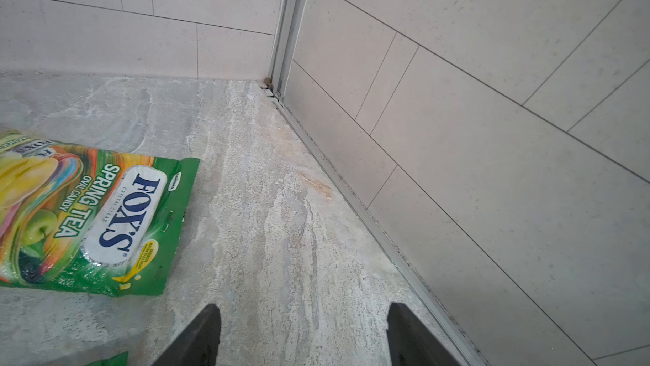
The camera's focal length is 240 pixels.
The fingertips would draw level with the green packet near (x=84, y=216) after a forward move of 9 centimetres.
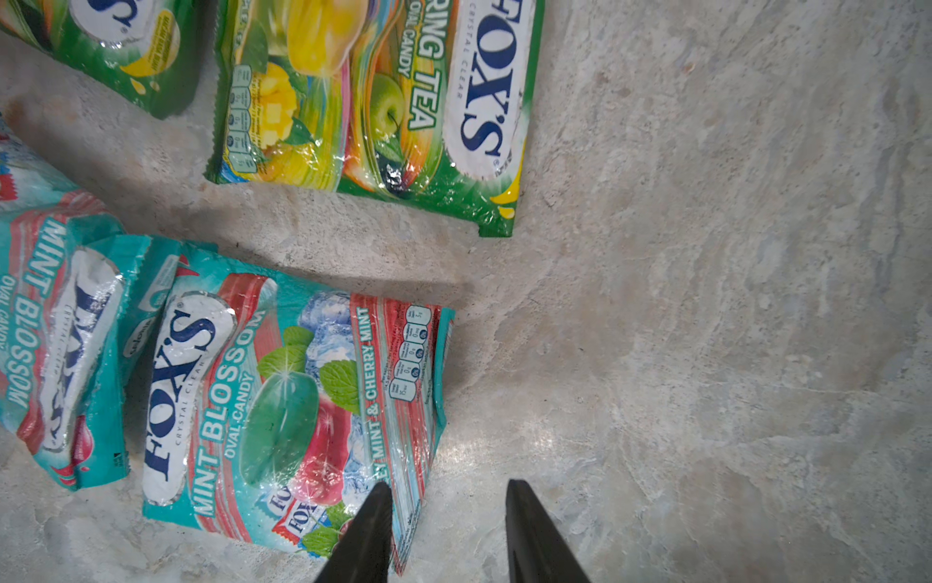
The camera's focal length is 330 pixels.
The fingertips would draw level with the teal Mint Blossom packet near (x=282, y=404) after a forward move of 6 centimetres.
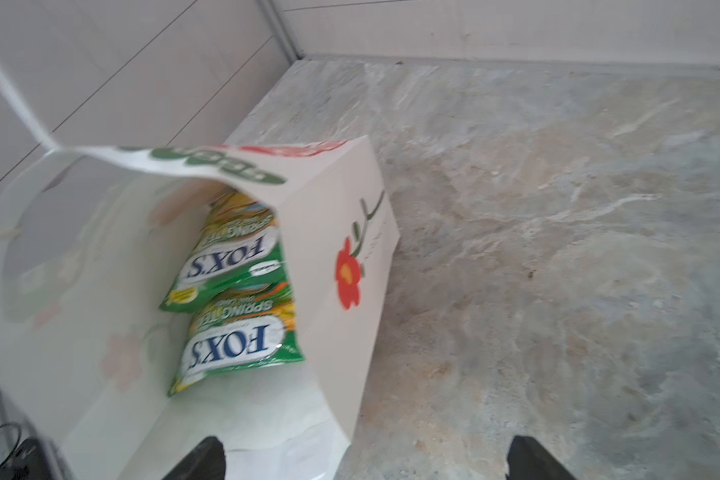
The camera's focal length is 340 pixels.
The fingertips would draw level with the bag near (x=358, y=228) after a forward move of 16 centimetres.
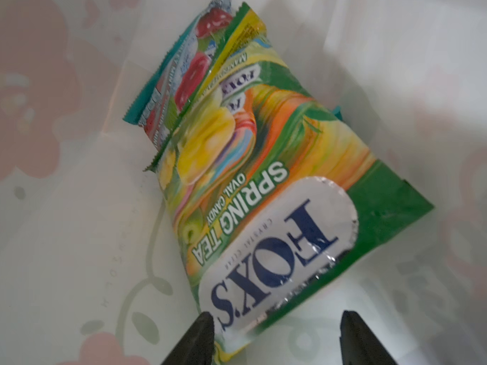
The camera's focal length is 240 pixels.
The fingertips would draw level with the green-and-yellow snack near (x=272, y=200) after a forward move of 3 centimetres.
